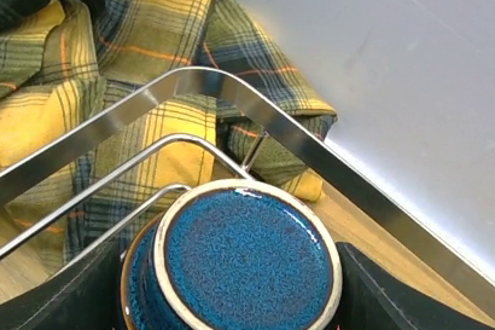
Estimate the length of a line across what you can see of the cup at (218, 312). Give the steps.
Physical span ≈ 5.5 cm
Edge pixels: (119, 299), (336, 329)
Apparent span = √((336 − 119)² + (329 − 299)²) = 219 px
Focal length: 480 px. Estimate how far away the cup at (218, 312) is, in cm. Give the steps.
Depth = focal length × physical span / apparent span = 480 × 5.5 / 219 = 12.1 cm
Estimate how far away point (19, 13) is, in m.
0.245
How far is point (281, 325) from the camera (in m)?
0.109
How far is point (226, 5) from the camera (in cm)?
31.4
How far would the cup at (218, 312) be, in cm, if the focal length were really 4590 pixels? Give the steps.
Depth = focal length × physical span / apparent span = 4590 × 5.5 / 219 = 115.3 cm
